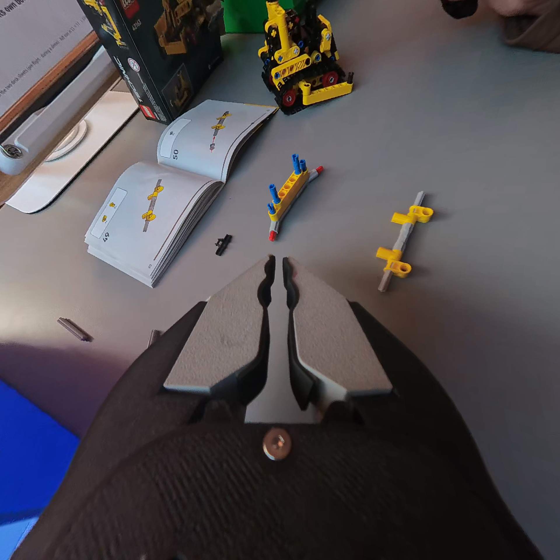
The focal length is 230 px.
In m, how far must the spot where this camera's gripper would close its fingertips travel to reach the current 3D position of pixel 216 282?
0.07

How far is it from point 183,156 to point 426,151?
0.769 ft

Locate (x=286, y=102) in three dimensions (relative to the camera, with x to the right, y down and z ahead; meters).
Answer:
(0.007, -0.188, 0.248)

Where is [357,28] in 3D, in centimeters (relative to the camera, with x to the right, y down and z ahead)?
(9.7, -31.6, 29.5)

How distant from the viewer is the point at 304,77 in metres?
0.24

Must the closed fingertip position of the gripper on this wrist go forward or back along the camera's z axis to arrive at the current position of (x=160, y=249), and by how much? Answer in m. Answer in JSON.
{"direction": "forward", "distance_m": 0.054}

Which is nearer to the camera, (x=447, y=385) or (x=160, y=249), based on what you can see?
(x=447, y=385)

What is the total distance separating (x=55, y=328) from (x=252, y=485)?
256 mm

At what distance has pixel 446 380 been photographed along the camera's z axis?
0.437 ft

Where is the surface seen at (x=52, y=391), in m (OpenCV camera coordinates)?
(-0.179, 0.088, 0.185)

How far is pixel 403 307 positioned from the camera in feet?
0.51

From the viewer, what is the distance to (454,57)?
9.30 inches

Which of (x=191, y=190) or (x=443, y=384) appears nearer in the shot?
(x=443, y=384)

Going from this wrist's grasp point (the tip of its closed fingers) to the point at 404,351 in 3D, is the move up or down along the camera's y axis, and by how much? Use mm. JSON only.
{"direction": "down", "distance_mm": 38}

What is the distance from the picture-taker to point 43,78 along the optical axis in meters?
0.23

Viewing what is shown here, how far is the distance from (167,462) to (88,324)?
21.2 cm

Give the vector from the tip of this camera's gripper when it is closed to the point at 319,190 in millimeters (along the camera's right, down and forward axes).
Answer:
(35, -64, 55)

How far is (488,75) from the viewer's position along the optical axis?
21.7 cm

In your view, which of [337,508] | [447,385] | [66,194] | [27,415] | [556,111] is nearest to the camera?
[337,508]

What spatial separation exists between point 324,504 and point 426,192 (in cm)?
20.8

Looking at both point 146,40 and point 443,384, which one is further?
point 146,40

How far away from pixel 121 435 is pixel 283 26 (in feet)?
0.99

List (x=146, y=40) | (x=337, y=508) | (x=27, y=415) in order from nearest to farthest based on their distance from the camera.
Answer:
(x=337, y=508)
(x=27, y=415)
(x=146, y=40)

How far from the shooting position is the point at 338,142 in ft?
0.74

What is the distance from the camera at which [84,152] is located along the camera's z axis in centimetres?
31.4

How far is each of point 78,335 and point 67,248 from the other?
0.11 metres

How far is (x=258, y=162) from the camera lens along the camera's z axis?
0.782 ft
